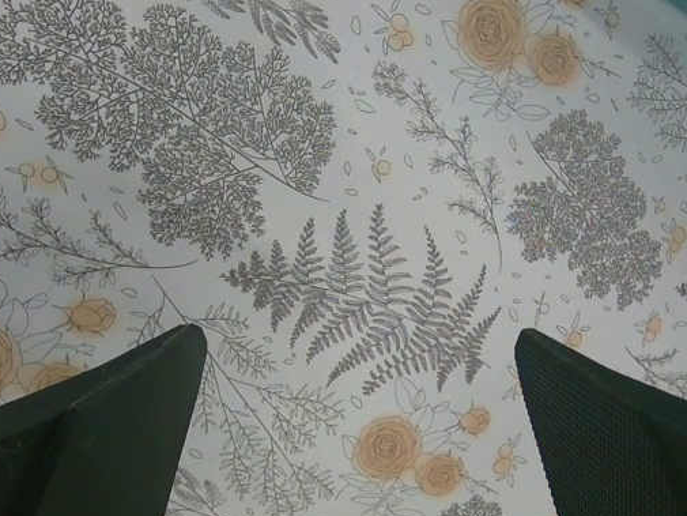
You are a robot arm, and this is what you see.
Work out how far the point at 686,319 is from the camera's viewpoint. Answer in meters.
Approximately 0.343 meters.
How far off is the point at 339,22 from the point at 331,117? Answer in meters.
roughly 0.045 meters
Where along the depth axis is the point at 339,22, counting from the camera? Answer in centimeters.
Roughly 26.3 centimeters.
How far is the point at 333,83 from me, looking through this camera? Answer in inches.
Roughly 10.5 inches from the viewpoint.
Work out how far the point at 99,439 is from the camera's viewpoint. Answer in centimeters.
I'd say 9.5 centimeters.
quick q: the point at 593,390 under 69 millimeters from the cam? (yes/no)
no
